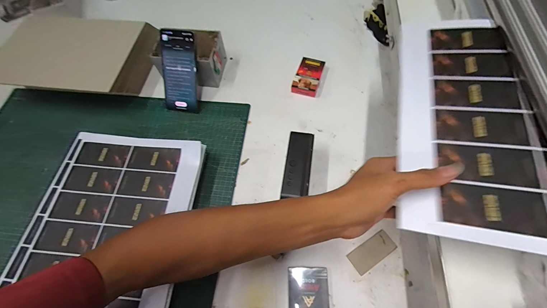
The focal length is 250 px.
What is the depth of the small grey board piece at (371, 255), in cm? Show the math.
Opposite edges: (353, 266), (390, 238)
True span ≈ 7.8 cm
Span in pixels = √((390 − 353)² + (266 − 238)²) = 46 px
Distance from the camera = focal length × true span / span in pixels = 250 × 7.8 / 46 = 42.4 cm
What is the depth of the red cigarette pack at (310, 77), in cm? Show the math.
Opposite edges: (312, 58), (302, 95)
True span ≈ 8.8 cm
Span in pixels = √((312 − 302)² + (95 − 58)²) = 38 px
Distance from the camera = focal length × true span / span in pixels = 250 × 8.8 / 38 = 57.9 cm
